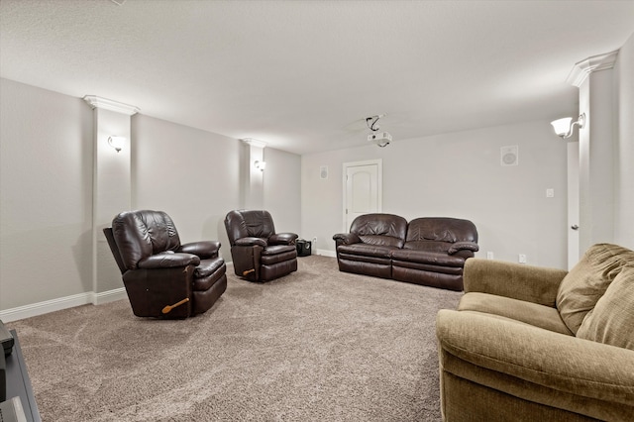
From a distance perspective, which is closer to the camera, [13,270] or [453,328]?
[453,328]

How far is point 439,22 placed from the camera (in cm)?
191

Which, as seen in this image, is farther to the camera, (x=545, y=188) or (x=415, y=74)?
(x=545, y=188)

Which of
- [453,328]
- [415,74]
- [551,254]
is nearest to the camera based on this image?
[453,328]

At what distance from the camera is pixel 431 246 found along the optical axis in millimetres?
4414

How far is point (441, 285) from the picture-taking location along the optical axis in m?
3.75

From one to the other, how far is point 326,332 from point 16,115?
3.78 m

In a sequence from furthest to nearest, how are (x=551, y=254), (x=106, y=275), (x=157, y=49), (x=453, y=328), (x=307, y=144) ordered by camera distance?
1. (x=307, y=144)
2. (x=551, y=254)
3. (x=106, y=275)
4. (x=157, y=49)
5. (x=453, y=328)

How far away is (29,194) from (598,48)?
552 cm

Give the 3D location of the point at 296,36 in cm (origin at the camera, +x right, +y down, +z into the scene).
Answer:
(-15, -133, 206)

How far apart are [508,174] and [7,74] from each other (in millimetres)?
6314

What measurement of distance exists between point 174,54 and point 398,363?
303 centimetres

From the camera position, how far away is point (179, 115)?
12.6 feet

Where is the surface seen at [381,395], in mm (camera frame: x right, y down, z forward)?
(379, 1078, 1574)

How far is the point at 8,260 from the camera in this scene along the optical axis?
107 inches

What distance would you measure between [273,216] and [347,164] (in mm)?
1992

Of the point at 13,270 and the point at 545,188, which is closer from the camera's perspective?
the point at 13,270

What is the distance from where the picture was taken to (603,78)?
2465 millimetres

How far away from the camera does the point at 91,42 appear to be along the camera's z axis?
6.95 ft

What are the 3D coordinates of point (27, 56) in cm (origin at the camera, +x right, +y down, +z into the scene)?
(-247, -131, 230)

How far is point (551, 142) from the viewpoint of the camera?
3982 millimetres

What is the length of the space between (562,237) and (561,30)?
10.2 ft

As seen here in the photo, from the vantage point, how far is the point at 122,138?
3396mm
